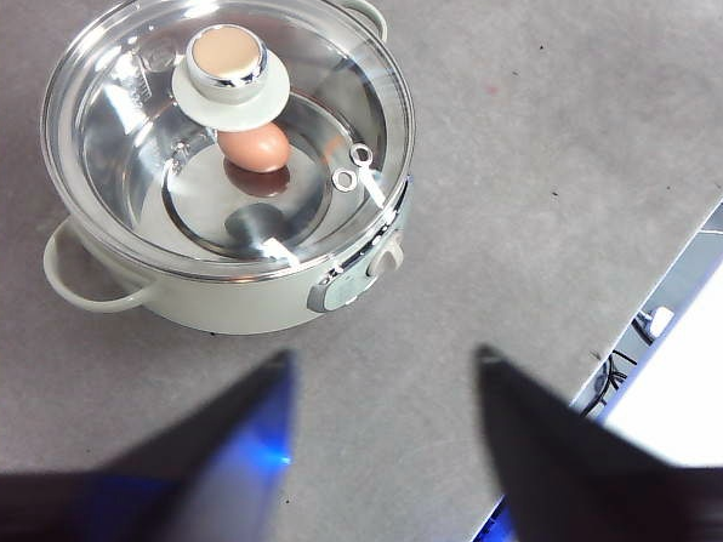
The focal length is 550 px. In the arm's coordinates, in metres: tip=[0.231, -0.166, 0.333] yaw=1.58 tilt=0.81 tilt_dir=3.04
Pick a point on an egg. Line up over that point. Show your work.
Egg: at (255, 147)
Spot straight below the gripper: (339, 469)
Gap right in the picture ≈ -0.070 m
Gap up in the picture ≈ 0.205 m
Picture right, in the arm's axes = (cos(yaw), sin(yaw)) = (cos(1.58), sin(1.58)) = (-0.009, 1.000)
Picture up, in the arm's axes = (-sin(yaw), cos(yaw)) = (-1.000, -0.009)
Move = gap right * picture right + gap up * picture up = -0.070 * (-0.009, 1.000) + 0.205 * (-1.000, -0.009) = (-0.204, -0.072) m
Goal = tip + move = (0.231, -0.166) + (-0.204, -0.072) = (0.027, -0.238) m
Distance to move = sqrt((-0.204)^2 + (-0.072)^2) = 0.216 m
Lined up already (within 0.02 m)? 0.216 >= 0.02, so no
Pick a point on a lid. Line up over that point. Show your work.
Lid: at (134, 142)
Spot straight below the gripper: (339, 469)
Gap right in the picture ≈ -0.165 m
Gap up in the picture ≈ 0.226 m
Picture right, in the arm's axes = (cos(yaw), sin(yaw)) = (cos(1.58), sin(1.58)) = (-0.009, 1.000)
Picture up, in the arm's axes = (-sin(yaw), cos(yaw)) = (-1.000, -0.009)
Move = gap right * picture right + gap up * picture up = -0.165 * (-0.009, 1.000) + 0.226 * (-1.000, -0.009) = (-0.225, -0.167) m
Goal = tip + move = (0.231, -0.166) + (-0.225, -0.167) = (0.006, -0.333) m
Distance to move = sqrt((-0.225)^2 + (-0.167)^2) = 0.280 m
Lined up already (within 0.02 m)? 0.280 >= 0.02, so no
